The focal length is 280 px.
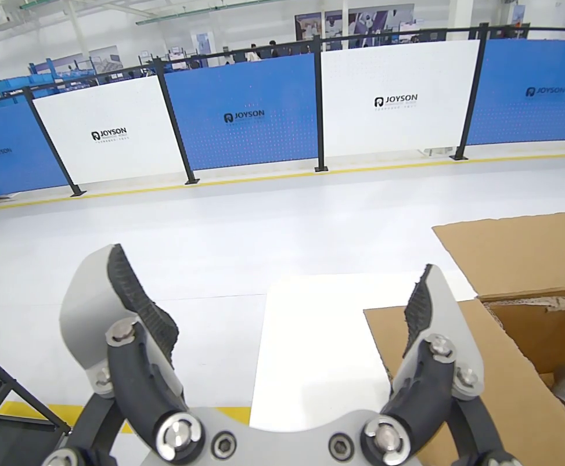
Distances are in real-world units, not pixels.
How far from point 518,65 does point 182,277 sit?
11.019 feet

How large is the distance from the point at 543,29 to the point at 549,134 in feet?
3.215

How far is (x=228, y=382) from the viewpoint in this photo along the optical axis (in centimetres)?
109.3

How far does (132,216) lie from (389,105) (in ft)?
8.573

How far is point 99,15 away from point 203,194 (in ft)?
28.264

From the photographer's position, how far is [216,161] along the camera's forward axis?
3001 mm

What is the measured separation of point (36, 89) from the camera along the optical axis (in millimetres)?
2729

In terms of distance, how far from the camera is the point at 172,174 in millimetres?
3184

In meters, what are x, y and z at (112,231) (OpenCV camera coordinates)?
(-1.442, -0.012, 2.315)

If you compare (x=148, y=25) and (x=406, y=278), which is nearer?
(x=406, y=278)

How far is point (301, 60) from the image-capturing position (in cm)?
251.2

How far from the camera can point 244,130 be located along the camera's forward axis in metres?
2.833

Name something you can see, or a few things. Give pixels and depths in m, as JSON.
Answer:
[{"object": "worktop", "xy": [312, 324], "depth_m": 0.475}]

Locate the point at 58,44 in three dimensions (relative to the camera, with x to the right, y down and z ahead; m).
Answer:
(-6.433, -5.459, 7.788)

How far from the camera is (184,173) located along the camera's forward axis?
124.97 inches

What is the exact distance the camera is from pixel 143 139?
2.905m

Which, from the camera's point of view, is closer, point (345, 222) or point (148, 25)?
point (345, 222)

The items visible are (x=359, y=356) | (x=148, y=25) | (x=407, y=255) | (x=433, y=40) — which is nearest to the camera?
(x=359, y=356)
